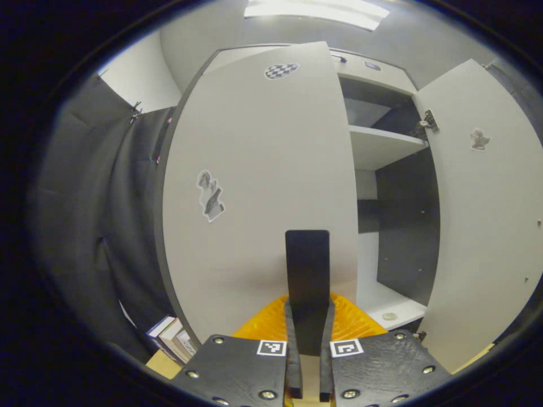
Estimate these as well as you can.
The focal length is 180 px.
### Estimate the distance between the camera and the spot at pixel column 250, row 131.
253 mm

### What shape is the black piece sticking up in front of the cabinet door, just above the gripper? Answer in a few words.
a tall rectangle

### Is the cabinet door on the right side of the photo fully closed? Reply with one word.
No

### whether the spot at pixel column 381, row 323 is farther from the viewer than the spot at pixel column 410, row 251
no

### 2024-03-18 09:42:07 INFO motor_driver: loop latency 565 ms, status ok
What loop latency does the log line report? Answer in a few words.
565 ms

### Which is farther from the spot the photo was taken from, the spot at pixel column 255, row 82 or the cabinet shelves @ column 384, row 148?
the cabinet shelves @ column 384, row 148

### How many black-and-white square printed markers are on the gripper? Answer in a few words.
two markers

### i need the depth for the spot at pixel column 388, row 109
388 mm

